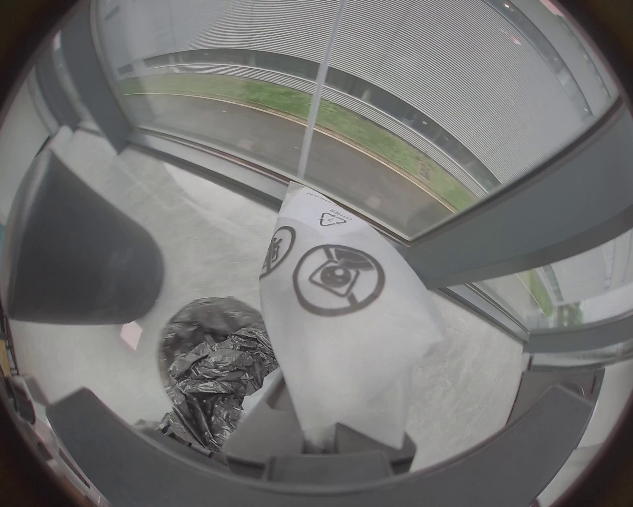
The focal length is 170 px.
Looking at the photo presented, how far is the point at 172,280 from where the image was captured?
41.4 cm

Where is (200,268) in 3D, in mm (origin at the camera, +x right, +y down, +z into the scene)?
(-338, 42, 444)

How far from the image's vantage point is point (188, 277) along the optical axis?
0.429 meters

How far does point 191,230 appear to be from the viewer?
468 millimetres

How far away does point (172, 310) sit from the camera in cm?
38.9

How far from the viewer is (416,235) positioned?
0.514 m

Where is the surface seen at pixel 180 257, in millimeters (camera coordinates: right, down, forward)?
(-414, 8, 438)

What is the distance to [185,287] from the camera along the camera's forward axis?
1.373ft

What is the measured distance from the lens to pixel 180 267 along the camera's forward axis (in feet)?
1.412

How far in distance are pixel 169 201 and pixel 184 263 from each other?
0.804ft

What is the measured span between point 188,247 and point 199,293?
0.151 m

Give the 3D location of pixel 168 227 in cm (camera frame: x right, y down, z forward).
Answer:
(-48.5, -9.0, 45.1)

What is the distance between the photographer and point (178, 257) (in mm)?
436

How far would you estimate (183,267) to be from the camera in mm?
433
